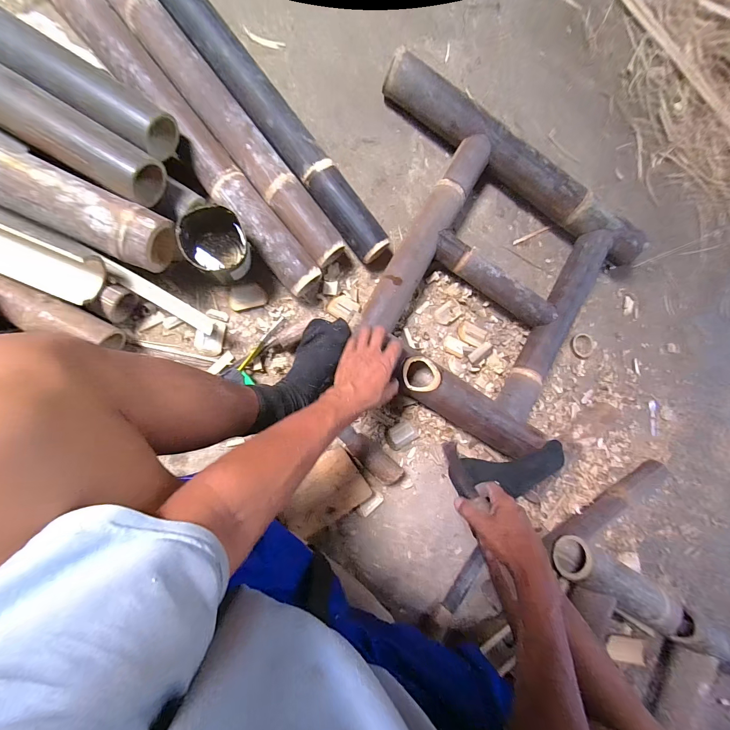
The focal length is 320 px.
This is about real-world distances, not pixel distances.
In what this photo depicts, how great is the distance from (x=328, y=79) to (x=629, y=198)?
2.502 feet

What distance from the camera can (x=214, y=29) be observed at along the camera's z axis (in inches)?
21.76

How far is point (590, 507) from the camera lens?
71.8 centimetres

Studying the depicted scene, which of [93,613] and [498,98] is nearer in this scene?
[93,613]

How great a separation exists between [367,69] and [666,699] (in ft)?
4.960

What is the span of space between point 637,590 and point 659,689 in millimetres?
318

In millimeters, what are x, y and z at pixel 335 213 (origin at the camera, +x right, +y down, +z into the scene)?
(-57, -290, 612)

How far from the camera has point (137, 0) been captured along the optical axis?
0.521 m

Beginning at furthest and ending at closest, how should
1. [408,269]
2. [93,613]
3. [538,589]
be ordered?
1. [408,269]
2. [538,589]
3. [93,613]

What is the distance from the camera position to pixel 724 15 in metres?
0.815

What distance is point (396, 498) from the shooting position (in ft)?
2.169

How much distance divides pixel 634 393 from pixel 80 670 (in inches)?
40.39

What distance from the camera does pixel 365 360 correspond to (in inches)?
19.35

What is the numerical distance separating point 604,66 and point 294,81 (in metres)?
0.771

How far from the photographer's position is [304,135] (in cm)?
57.8

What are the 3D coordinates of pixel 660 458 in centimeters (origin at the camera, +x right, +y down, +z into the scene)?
(72.5, 23.0, 78.4)

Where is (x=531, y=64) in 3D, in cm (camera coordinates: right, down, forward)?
(39.1, -70.4, 75.0)

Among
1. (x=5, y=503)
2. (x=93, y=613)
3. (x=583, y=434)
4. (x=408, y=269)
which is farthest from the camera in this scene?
(x=583, y=434)

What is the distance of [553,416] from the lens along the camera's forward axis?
2.429ft

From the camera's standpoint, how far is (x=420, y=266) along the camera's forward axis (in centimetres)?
61.6

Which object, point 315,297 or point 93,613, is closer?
point 93,613

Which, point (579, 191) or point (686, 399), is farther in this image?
point (686, 399)

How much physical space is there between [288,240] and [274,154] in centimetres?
14.6
